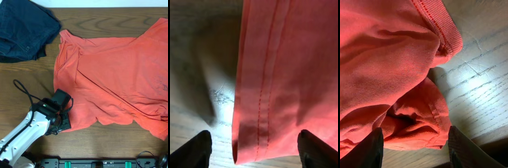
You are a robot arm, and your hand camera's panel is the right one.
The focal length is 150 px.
(1) To line the hand up with the shirt located at (x=351, y=70), how far left or right, and how far up or down?
Options: right 60 millimeters, then down 23 millimeters | left 60 millimeters, then up 23 millimeters | left 60 millimeters, then down 23 millimeters | right 60 millimeters, then up 23 millimeters
Solution: left 60 millimeters, then up 23 millimeters
(2) How far are the tips of the gripper jaws from the ribbed collar located at (x=446, y=32)?
Options: 59 millimeters | 98 millimeters | 162 millimeters
Solution: 98 millimeters
(3) How far forward is the shirt located at (x=351, y=70), measured from the fingertips along where the gripper points?
Options: 62 millimeters | 36 millimeters | 106 millimeters
Solution: 62 millimeters
